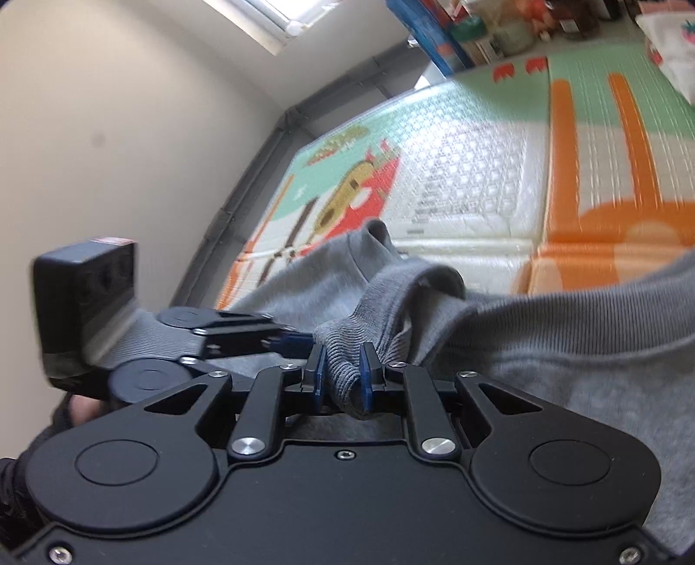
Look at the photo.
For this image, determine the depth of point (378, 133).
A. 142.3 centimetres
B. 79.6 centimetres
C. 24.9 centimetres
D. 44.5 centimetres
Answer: D
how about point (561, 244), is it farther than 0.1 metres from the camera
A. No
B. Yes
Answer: B
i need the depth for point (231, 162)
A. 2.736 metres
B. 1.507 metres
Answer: B
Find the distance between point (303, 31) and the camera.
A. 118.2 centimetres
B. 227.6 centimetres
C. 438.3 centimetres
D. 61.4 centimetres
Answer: A
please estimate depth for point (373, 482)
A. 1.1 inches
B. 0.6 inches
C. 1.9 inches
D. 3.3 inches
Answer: C
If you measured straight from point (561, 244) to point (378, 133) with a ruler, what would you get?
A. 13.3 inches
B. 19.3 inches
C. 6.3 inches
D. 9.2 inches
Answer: A
